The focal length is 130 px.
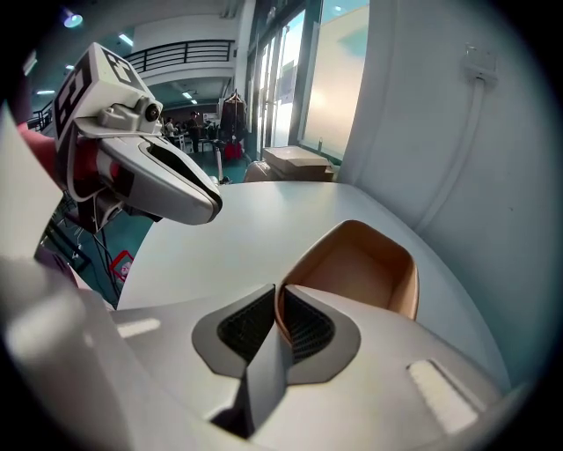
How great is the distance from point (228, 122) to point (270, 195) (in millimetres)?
2822

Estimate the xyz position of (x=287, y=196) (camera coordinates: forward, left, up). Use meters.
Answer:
(0.335, -0.014, 0.066)

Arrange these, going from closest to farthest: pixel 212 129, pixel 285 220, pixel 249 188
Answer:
pixel 285 220, pixel 249 188, pixel 212 129

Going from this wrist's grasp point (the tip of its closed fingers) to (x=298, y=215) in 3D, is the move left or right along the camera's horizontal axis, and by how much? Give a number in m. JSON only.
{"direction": "right", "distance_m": 0.043}

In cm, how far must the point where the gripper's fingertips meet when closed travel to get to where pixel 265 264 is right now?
7.0

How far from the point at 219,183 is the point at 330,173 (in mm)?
673

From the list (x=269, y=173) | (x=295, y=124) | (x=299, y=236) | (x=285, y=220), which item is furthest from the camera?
(x=295, y=124)

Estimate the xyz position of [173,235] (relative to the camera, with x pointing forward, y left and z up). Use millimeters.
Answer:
(189, 184, -22)

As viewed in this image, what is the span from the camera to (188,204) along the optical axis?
8.5 cm

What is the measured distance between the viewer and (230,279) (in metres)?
0.15

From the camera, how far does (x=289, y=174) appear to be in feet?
1.50

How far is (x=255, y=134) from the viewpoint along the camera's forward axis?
2289mm

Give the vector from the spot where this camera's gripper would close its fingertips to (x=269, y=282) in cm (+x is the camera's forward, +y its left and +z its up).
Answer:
(4.8, 0.8, -2.0)

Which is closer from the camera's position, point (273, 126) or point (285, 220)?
point (285, 220)

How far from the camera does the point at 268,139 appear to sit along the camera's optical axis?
1820 mm

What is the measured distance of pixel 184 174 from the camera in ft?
0.40

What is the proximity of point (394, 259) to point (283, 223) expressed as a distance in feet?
0.62

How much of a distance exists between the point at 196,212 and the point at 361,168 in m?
0.53

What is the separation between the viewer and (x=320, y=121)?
0.91m

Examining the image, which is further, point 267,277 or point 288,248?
point 288,248

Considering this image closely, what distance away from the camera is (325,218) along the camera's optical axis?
0.28m

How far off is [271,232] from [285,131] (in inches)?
63.80

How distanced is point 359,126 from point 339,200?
305 mm

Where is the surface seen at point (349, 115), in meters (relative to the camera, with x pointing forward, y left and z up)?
(0.679, -0.450, 0.707)

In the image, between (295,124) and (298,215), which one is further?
(295,124)

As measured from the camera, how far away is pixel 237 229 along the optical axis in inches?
8.74

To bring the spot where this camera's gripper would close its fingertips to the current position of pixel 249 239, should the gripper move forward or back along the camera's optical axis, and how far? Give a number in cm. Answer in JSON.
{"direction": "forward", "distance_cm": 10.2}
